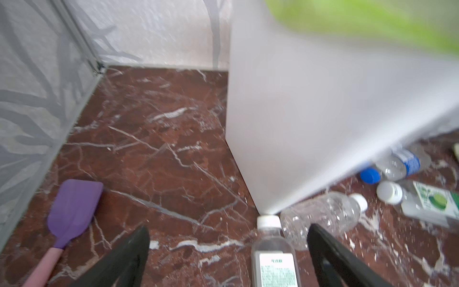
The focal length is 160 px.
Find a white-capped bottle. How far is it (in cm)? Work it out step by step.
Position in the image: (275, 265)
Edges: (251, 252), (294, 250)
Apparent span = sqrt((294 - 251)^2 + (252 - 250)^2) = 43 px
True span: about 6.7 cm
Depth = focal length * true span / apparent span = 160 * 6.7 / 43 = 24.9 cm
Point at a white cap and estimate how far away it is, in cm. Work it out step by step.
Position in the image: (389, 191)
Edges: (387, 203), (391, 182)
Apparent span = sqrt((391 - 387)^2 + (203 - 182)^2) = 21 px
True span: about 4.2 cm
Depth = focal length * true span / apparent span = 160 * 4.2 / 21 = 32.0 cm
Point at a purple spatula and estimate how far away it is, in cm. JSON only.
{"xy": [79, 193], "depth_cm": 28.4}
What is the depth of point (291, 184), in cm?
17.7
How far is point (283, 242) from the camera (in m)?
0.25
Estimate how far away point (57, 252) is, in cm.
24.6
